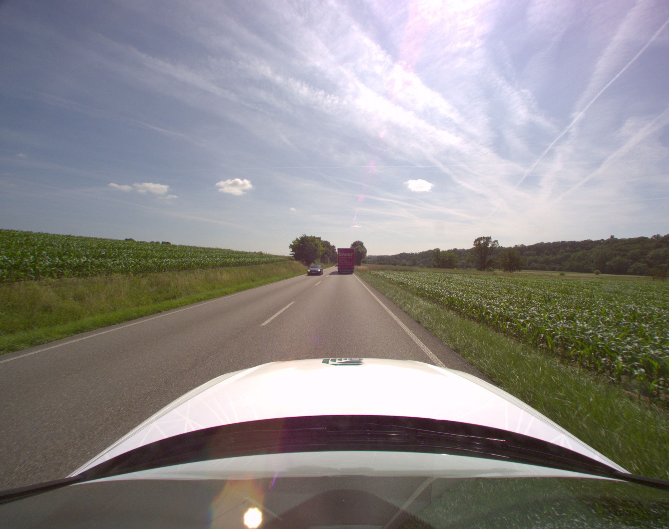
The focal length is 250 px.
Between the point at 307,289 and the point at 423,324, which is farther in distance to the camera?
the point at 307,289

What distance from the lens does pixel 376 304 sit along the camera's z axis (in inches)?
367

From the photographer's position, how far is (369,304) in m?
9.36

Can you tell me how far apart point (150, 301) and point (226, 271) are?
10.9 metres

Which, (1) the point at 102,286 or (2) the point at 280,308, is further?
(1) the point at 102,286

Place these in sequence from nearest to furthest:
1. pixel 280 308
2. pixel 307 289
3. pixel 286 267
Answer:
pixel 280 308, pixel 307 289, pixel 286 267

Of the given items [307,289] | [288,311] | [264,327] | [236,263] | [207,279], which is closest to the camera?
[264,327]

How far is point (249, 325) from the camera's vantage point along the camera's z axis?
630 cm

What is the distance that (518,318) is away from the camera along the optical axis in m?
7.83

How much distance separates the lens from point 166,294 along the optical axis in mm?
11481

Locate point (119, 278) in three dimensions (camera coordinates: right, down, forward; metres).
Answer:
(-10.60, 0.71, 12.06)

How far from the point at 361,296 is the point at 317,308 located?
354 centimetres

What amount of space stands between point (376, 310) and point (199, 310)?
592cm

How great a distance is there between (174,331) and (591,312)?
14.8 m

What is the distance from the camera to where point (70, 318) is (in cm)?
714

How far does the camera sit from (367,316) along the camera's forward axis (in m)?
7.13

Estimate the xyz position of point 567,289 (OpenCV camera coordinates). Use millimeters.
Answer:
(20417, 2377, 22379)

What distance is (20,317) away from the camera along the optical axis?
647 centimetres

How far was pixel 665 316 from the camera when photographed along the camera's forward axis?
31.5 feet

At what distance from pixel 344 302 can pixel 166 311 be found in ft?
20.3

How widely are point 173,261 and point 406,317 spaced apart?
1768 cm

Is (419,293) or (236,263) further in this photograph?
(236,263)

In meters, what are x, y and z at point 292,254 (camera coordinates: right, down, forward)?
(-12.87, -2.37, 68.88)
